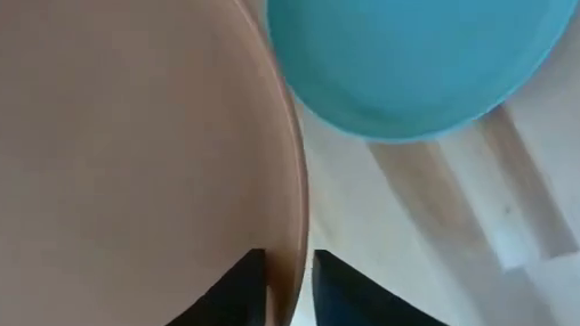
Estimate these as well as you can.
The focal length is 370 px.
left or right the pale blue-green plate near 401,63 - Right
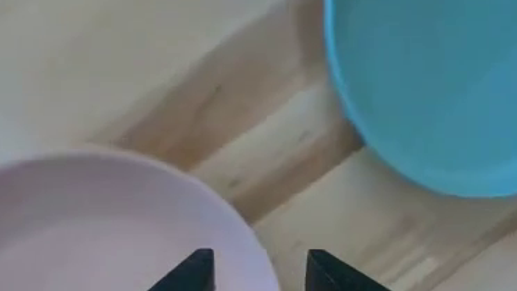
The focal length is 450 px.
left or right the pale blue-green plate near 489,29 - Right
